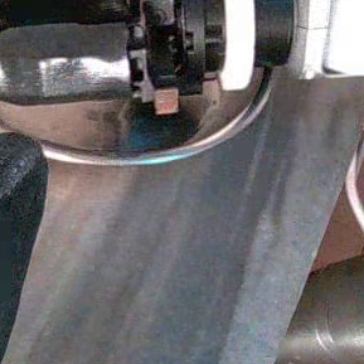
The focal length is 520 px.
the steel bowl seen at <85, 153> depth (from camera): 194 millimeters.
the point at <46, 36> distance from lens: 186 millimeters.
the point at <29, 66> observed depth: 184 millimeters.
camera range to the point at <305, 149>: 243 millimeters.
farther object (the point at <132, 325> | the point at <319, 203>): The point at <319, 203>.
